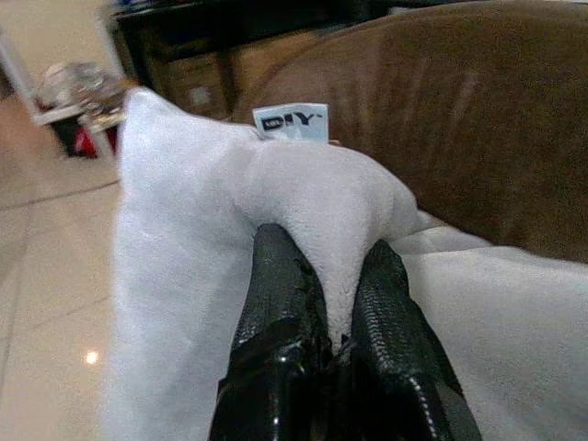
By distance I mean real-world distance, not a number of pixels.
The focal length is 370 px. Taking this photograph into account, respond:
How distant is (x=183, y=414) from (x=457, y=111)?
27.28 inches

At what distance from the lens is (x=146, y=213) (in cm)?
12.5

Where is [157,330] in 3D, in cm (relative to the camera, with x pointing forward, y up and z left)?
(11.6, -3.4, 4.2)

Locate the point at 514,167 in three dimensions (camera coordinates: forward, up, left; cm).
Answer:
(59.3, 8.5, -35.3)

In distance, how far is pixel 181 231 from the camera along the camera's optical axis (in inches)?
4.64

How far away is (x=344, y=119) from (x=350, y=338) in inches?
30.98

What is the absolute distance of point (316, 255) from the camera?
7.1 cm

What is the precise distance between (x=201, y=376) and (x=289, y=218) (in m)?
0.059

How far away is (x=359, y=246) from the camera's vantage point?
0.072 m

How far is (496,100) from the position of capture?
615mm

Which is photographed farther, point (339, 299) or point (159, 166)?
point (159, 166)

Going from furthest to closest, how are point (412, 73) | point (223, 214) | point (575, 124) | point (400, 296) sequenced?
1. point (412, 73)
2. point (575, 124)
3. point (223, 214)
4. point (400, 296)

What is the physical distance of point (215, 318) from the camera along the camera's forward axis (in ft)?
0.357

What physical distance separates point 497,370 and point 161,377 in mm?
91

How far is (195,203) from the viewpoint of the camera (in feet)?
0.372

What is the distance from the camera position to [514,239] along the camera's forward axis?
603mm

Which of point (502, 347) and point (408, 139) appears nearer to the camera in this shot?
point (502, 347)
